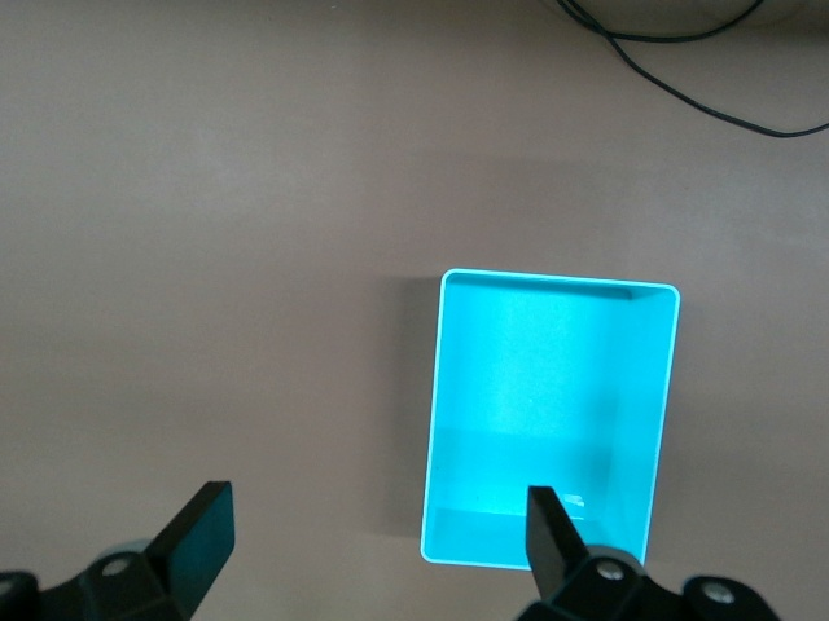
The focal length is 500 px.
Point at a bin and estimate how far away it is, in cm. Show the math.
Position in the image: (552, 387)
Edge pixels: (431, 414), (662, 432)
Size in pixels = √((662 - 431)² + (432 - 414)²) = 232 px
True size ≈ 26.0 cm
Depth = focal length × true size / size in pixels = 500 × 26.0 / 232 = 56.0 cm
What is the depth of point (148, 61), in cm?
58.6
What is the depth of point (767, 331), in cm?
59.6
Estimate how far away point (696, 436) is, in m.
0.615
